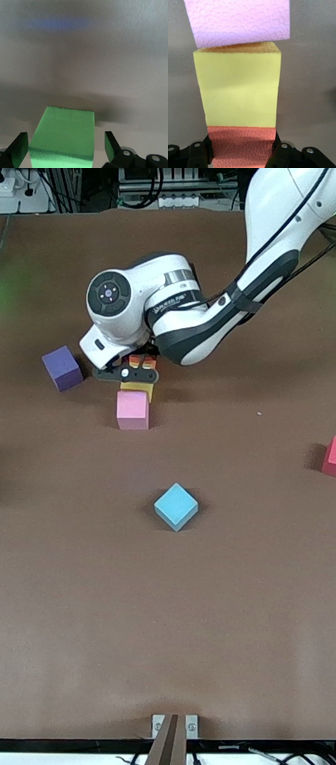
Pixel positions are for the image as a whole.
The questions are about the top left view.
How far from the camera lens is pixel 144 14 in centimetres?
11.3

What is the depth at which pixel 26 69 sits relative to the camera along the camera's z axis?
14.4 cm

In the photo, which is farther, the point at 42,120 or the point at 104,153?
the point at 104,153

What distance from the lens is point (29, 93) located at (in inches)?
6.26

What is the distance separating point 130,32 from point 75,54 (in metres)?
0.052

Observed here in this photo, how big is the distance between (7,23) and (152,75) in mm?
149

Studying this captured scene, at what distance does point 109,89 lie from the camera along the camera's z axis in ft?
0.488

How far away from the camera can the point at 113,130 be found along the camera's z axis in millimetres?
178

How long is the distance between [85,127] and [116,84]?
56 millimetres

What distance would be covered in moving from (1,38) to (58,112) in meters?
0.099

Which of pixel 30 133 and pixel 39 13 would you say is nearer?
pixel 39 13

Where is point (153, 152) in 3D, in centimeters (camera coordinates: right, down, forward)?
(9.6, 9.5, 19.2)

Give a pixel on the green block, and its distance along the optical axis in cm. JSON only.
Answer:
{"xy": [62, 138], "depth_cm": 13.1}

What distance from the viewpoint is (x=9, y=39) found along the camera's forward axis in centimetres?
13.0

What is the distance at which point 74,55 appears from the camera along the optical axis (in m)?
0.133

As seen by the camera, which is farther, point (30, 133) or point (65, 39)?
point (30, 133)

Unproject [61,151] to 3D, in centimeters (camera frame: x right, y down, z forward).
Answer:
(-2.0, 6.0, 11.9)

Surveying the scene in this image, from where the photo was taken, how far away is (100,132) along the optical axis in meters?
0.181
